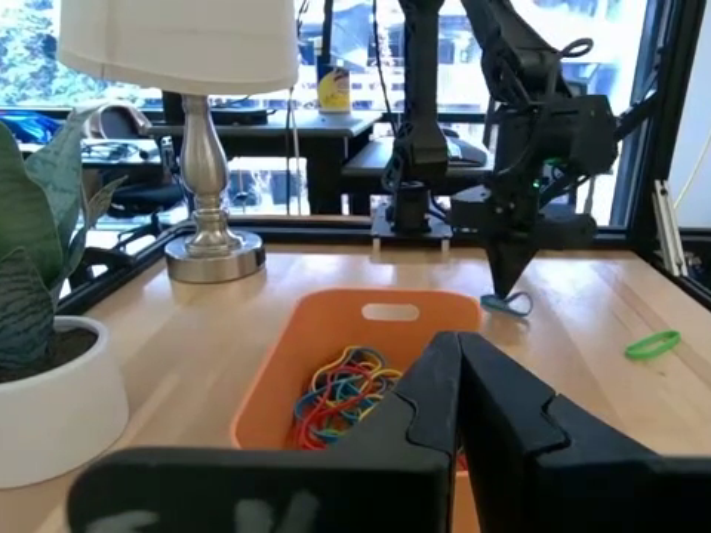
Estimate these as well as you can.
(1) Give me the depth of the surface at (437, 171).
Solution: approximately 70.6 centimetres
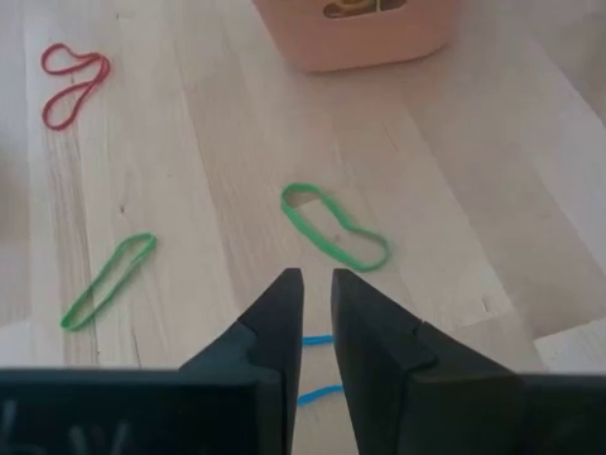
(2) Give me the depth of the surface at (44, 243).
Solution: approximately 28.2 centimetres
